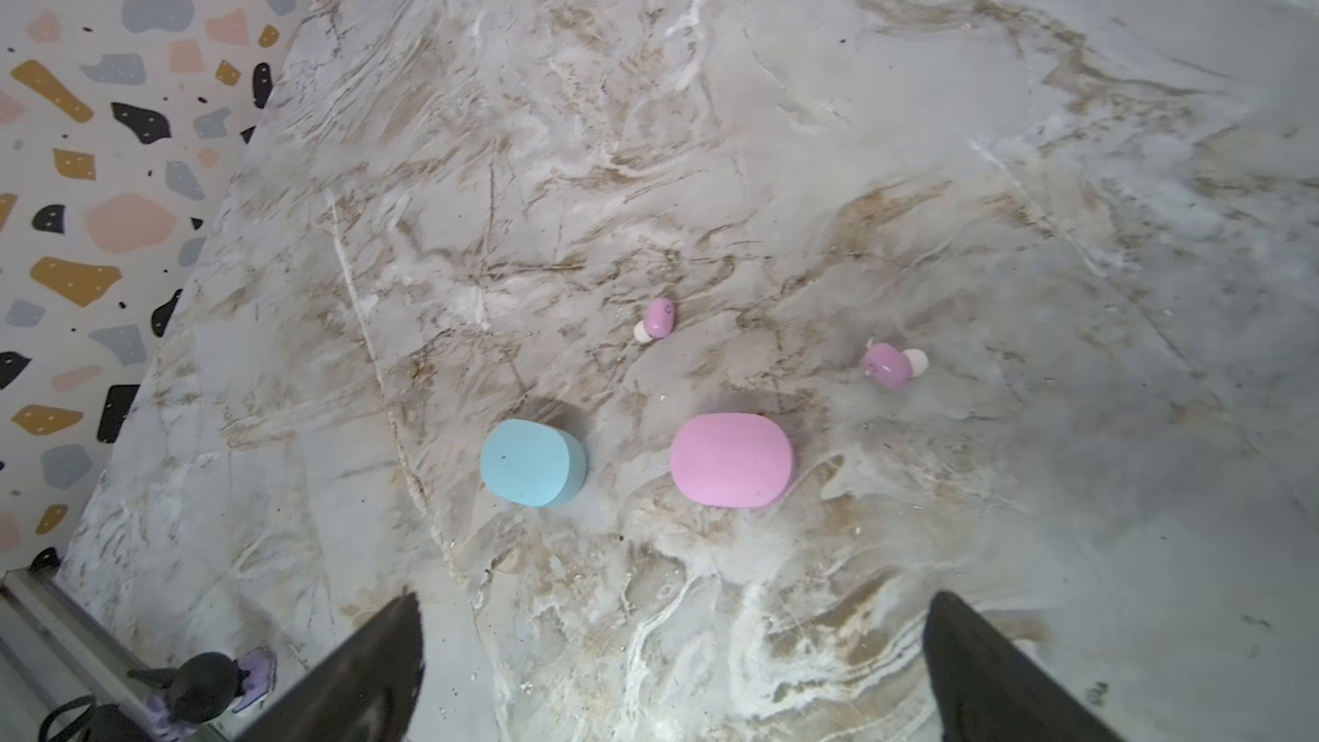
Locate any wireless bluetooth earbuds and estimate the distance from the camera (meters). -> (656, 317), 0.287 meters
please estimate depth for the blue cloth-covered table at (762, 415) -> not visible
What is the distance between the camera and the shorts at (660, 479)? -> not in this picture
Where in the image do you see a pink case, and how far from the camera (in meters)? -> (732, 458), 0.237 meters
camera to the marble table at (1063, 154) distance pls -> 0.247 meters
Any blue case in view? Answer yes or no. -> yes
